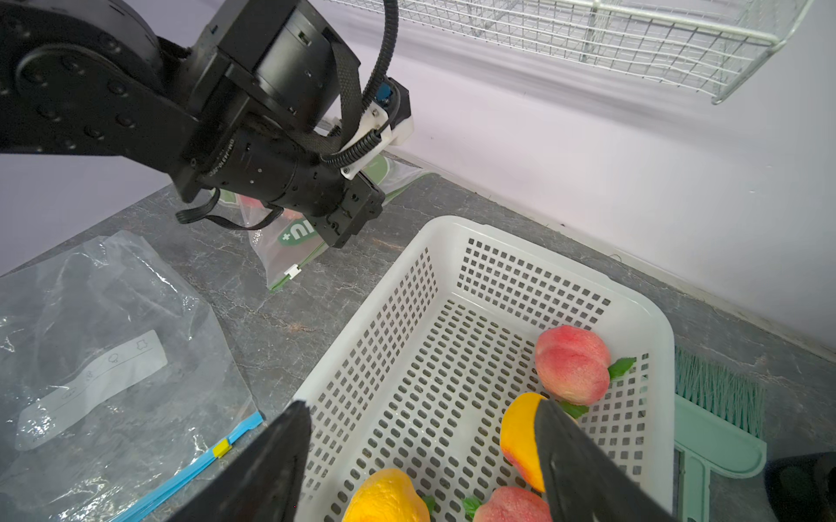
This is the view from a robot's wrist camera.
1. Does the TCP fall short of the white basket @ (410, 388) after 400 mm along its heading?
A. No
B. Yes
A
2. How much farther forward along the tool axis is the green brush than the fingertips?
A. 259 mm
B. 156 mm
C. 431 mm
B
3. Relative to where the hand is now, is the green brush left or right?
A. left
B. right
B
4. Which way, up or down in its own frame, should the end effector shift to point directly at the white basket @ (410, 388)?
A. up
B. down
B
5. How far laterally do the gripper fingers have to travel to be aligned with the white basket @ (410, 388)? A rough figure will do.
13 mm left
